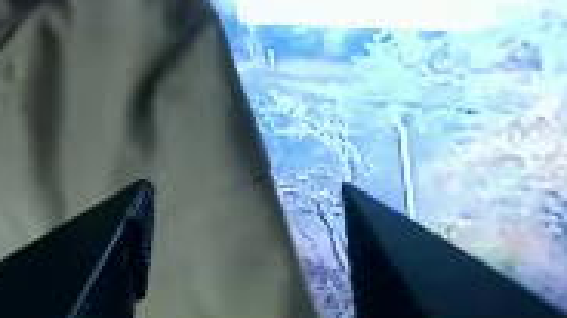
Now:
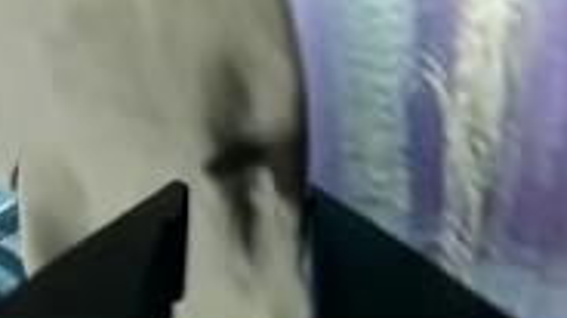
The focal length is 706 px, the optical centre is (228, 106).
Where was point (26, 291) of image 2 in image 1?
on the gripper
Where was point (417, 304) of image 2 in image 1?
on the gripper
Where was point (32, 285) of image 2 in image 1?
on the gripper
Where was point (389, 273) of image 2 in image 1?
on the gripper
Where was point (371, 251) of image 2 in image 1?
on the gripper
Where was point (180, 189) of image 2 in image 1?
on the gripper
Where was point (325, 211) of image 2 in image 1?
on the gripper
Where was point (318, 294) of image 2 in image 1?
on the gripper
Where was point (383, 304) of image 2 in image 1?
on the gripper
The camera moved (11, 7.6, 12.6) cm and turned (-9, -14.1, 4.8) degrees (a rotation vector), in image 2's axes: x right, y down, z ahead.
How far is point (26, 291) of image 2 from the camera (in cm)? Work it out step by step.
In image 1: it moves with the camera, so can't triangulate
Estimated depth ≈ 12.9 cm
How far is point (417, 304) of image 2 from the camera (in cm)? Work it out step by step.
In image 1: it moves with the camera, so can't triangulate
Estimated depth ≈ 12.7 cm
